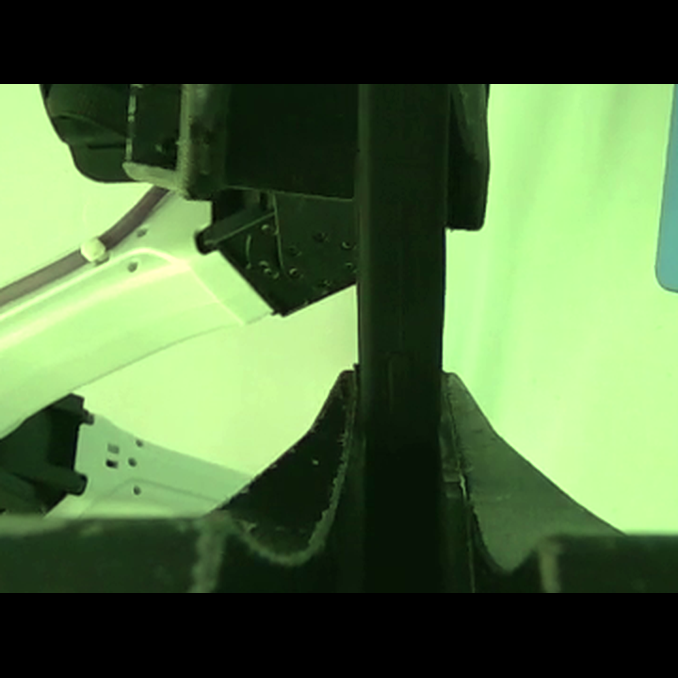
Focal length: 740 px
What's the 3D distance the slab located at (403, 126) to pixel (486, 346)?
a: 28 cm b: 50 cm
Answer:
b
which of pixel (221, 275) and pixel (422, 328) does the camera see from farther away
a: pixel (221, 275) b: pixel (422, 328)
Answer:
a
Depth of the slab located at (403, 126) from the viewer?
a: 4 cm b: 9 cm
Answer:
b
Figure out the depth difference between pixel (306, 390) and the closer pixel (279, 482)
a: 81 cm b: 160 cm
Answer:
a
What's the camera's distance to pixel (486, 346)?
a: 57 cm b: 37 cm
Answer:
a
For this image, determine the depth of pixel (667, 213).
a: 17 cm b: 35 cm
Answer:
b
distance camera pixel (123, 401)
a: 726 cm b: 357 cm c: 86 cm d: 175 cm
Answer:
c
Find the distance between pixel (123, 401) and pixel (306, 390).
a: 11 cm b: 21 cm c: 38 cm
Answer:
b
